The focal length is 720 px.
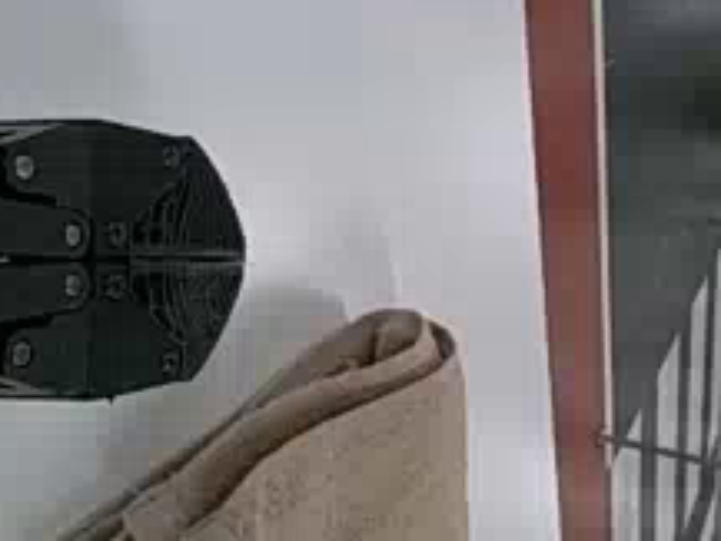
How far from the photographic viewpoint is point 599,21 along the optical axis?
285.7 cm

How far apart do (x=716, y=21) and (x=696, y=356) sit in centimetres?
256.5

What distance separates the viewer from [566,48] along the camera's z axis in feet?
8.554

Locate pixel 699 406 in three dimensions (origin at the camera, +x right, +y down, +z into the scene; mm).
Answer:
(2851, 1158, 5701)

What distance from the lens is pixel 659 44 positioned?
12.032 ft

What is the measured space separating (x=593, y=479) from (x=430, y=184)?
3476 mm

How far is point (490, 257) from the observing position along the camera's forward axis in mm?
499

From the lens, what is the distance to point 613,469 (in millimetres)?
3816

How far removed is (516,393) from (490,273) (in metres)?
0.116

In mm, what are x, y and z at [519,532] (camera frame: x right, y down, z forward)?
(137, 225, 604)

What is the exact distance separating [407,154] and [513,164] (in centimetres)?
12.9

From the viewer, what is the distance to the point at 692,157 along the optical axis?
465.4 centimetres

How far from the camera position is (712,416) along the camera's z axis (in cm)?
637.1

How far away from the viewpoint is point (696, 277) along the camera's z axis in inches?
204.18

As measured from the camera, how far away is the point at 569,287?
292.4 centimetres

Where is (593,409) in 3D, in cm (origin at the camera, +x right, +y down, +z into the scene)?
(113.4, 68.3, 338.3)
